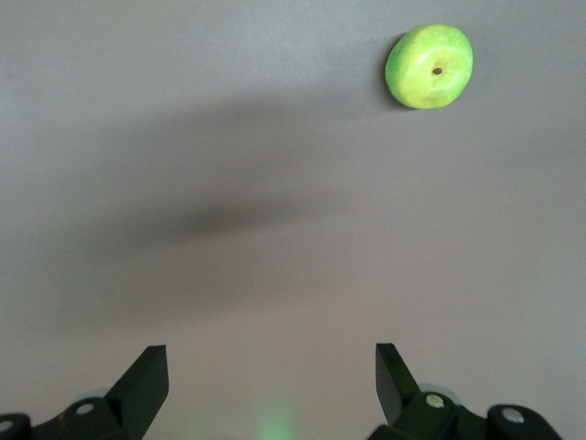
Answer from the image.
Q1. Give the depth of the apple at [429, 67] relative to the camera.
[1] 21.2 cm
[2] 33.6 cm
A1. 2

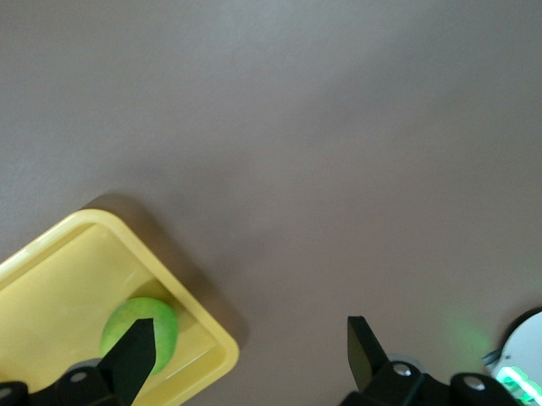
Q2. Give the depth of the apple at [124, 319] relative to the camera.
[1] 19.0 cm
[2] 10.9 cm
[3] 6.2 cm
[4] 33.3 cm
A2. 4

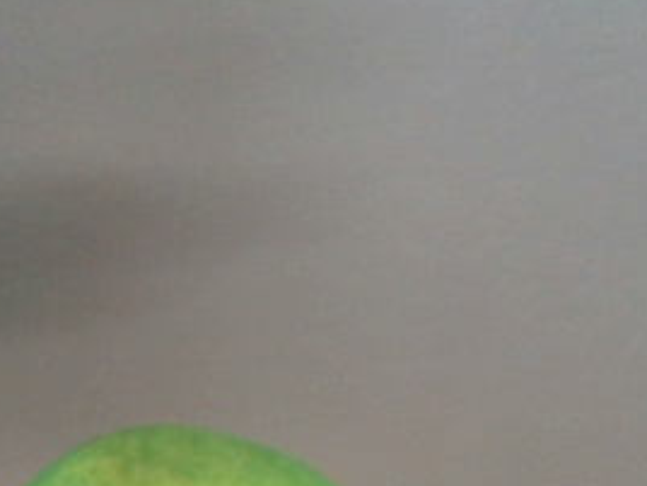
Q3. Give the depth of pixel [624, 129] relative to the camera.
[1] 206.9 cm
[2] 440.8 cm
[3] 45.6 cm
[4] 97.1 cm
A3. 3

